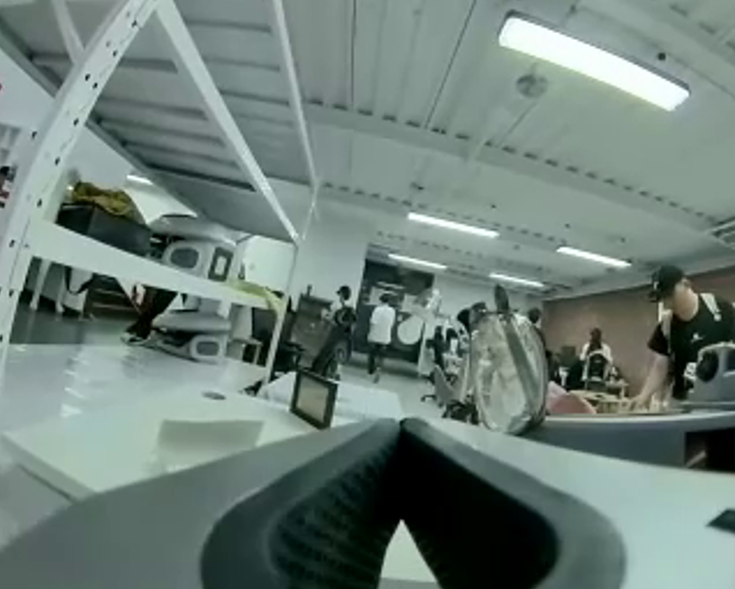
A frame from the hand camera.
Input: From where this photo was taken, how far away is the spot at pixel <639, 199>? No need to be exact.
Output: around 119 in
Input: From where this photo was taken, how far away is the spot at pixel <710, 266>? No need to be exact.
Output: around 139 in
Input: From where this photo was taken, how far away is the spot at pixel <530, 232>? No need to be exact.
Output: around 172 in
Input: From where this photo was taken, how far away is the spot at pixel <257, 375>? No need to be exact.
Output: around 77 in
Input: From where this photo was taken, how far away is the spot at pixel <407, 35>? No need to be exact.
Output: around 75 in
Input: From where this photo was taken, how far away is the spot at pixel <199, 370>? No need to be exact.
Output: around 62 in
